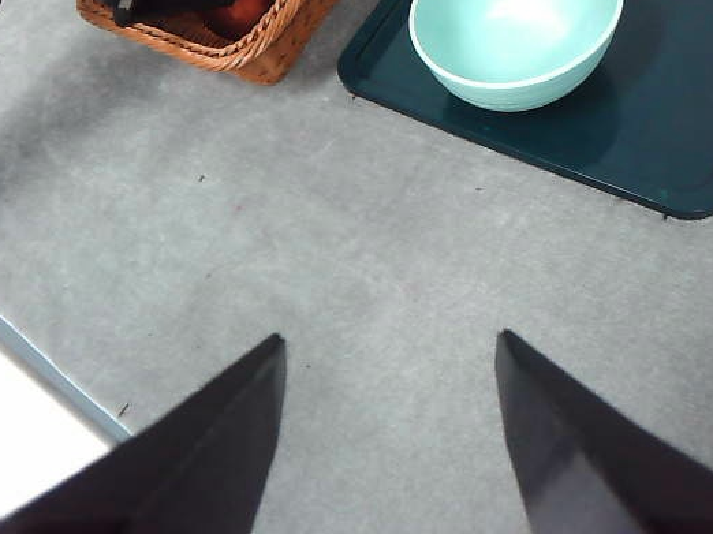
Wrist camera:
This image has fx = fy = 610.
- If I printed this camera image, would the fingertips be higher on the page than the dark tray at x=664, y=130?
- No.
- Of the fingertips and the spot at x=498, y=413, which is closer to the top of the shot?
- The fingertips.
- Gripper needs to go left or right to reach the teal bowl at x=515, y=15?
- Right.
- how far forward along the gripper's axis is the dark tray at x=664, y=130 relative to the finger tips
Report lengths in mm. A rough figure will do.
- 238 millimeters.
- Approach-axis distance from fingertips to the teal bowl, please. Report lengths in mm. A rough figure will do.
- 317 millimeters.
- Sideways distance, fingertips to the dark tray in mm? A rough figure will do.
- Right: 156 millimeters.
